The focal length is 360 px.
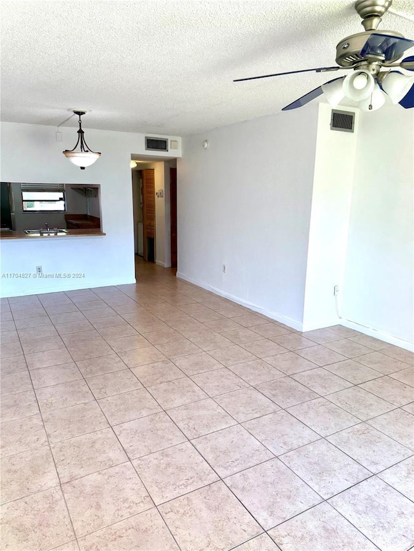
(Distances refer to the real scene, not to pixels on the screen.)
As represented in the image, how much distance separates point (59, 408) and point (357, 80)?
8.77ft

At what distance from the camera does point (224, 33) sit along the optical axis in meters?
2.00

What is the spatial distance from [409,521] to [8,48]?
3438 millimetres

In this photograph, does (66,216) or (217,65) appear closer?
(217,65)

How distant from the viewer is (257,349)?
3543mm

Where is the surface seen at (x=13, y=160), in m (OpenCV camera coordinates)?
(-2.62, -1.56, 4.84)

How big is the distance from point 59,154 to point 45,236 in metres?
1.18

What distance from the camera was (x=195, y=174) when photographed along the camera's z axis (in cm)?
566

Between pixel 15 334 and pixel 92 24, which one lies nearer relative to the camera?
pixel 92 24

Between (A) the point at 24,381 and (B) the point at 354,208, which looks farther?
(B) the point at 354,208

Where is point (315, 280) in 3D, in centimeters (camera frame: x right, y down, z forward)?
(121, 5, 396)

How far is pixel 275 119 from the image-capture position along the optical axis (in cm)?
401

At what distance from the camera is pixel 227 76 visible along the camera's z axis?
2.74m

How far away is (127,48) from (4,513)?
264cm

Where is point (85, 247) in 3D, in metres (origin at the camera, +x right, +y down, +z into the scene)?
(-1.89, -0.43, 5.57)

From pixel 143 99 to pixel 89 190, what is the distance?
3.00 metres

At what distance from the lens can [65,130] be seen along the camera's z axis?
16.6 ft

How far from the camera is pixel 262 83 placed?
2.87 m

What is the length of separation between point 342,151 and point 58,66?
2.77 m

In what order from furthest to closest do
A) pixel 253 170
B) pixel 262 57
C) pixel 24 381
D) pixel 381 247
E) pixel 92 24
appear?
pixel 253 170 → pixel 381 247 → pixel 24 381 → pixel 262 57 → pixel 92 24

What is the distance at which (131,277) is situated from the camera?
609cm

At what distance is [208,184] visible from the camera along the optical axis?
5355 millimetres

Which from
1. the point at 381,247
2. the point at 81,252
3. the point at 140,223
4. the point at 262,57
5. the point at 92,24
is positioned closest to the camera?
the point at 92,24
